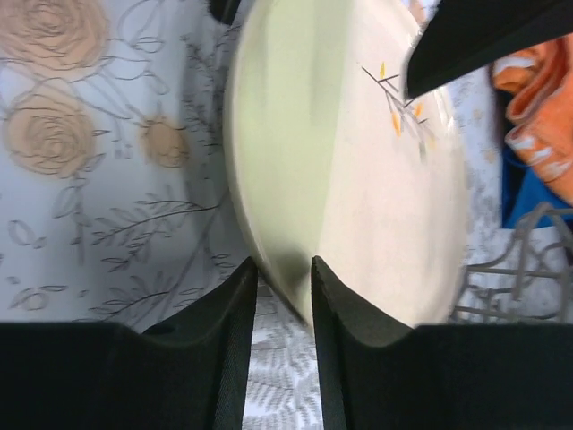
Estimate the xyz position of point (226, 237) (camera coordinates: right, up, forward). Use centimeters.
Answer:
(-2.8, -0.9, 16.1)

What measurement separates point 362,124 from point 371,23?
0.067m

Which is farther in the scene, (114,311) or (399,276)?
(399,276)

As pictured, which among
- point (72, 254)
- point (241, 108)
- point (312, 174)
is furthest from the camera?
point (312, 174)

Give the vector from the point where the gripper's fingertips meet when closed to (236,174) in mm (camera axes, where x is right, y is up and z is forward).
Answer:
(-20, 39, 4)

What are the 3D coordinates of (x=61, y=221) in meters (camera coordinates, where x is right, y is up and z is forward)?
(-0.079, -0.001, 0.123)

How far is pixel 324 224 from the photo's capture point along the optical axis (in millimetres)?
187

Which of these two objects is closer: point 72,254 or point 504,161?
point 72,254

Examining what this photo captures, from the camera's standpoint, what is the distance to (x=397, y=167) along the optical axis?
0.732ft

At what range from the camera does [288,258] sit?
0.168 m

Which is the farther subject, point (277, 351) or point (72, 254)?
point (277, 351)

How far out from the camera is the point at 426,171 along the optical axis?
9.46 inches

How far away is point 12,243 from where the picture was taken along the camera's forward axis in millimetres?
114

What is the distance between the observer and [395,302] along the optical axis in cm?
21.4

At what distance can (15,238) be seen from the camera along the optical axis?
0.377 feet

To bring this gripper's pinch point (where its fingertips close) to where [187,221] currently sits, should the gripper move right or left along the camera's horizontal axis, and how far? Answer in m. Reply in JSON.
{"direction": "left", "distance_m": 0.041}

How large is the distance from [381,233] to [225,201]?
10.1 centimetres

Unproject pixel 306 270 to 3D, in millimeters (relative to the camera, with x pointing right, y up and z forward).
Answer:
(10, -26, 175)

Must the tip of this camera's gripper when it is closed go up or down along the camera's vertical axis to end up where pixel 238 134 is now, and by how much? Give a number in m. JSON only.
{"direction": "up", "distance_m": 0.057}

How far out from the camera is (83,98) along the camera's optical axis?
127mm

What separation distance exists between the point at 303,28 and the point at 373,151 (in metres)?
0.080

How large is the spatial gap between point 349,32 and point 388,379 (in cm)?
20.9

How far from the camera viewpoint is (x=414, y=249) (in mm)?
228

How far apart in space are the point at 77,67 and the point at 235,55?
0.211ft

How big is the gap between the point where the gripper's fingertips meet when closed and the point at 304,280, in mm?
29

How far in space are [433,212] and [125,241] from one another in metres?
0.197

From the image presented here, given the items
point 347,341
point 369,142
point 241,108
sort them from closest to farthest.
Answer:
1. point 347,341
2. point 241,108
3. point 369,142
